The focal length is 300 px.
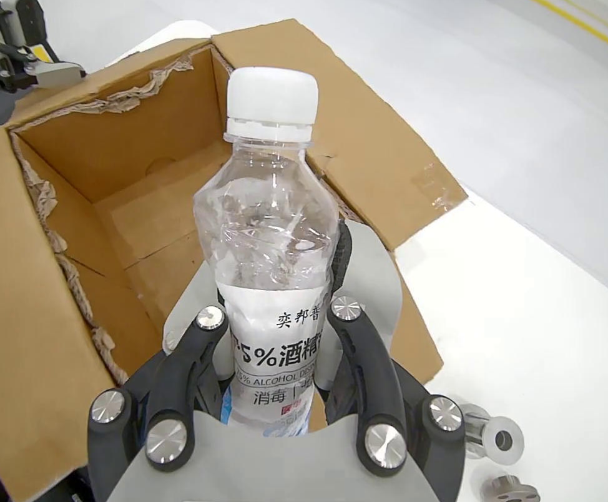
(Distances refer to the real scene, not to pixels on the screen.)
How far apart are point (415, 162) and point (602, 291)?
40.0 centimetres

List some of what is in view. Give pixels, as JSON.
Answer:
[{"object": "plastic bottle", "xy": [269, 230]}]

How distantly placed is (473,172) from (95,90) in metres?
1.372

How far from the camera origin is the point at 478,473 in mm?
350

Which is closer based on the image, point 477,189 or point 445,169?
point 445,169

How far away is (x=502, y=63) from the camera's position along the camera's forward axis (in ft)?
5.101

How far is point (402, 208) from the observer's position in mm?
273

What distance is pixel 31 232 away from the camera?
0.802 feet

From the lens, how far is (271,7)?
153.5cm

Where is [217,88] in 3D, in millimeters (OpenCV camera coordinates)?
(-115, -209, 373)

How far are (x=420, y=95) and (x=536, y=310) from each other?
51.01 inches

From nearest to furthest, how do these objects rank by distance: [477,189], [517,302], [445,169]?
[445,169], [517,302], [477,189]

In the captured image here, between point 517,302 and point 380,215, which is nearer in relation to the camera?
point 380,215

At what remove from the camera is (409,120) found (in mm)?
1345

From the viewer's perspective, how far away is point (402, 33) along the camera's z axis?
155.0 cm

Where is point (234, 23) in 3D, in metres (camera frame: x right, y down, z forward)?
(-0.371, -1.180, 1.470)

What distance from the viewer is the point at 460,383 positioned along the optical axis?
385mm

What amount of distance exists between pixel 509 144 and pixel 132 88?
1.567 metres
